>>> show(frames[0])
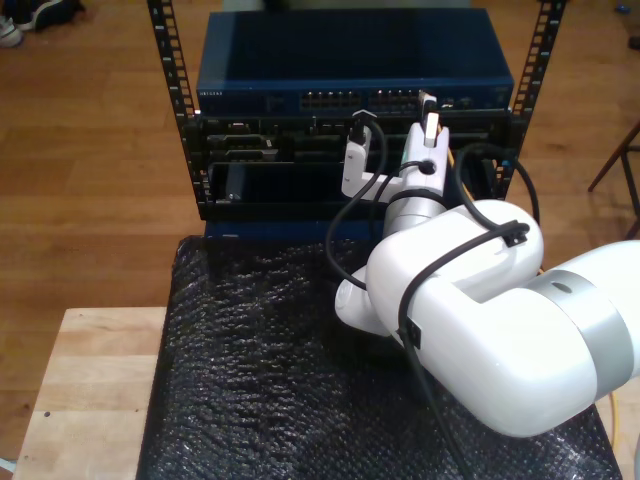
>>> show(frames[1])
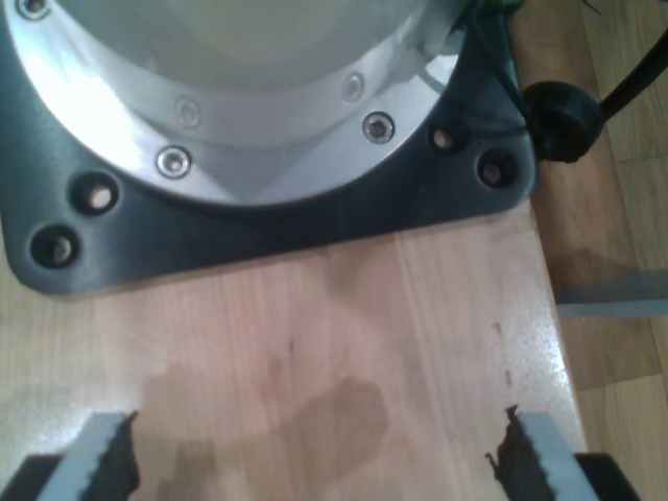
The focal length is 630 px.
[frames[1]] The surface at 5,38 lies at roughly 17.0 centimeters from the camera.
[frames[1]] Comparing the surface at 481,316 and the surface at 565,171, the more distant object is the surface at 565,171.
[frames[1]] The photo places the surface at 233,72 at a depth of 9.2 centimeters.
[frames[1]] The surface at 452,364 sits 18.5 centimeters from the camera.
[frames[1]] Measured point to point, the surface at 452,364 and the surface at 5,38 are 15.1 centimeters apart.
